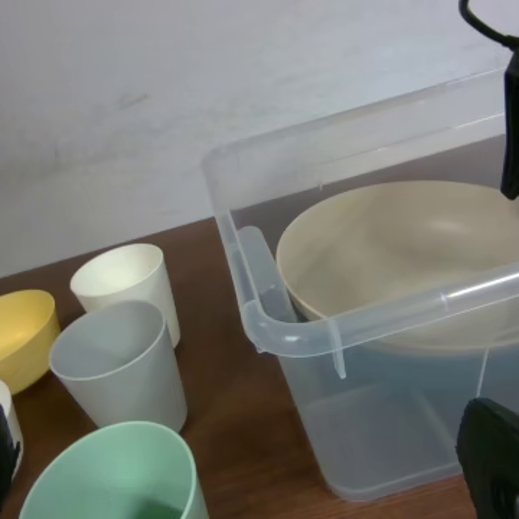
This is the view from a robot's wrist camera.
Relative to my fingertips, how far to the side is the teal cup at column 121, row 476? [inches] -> I'd say 2.3in left.
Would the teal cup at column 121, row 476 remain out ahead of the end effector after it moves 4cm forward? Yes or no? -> Yes
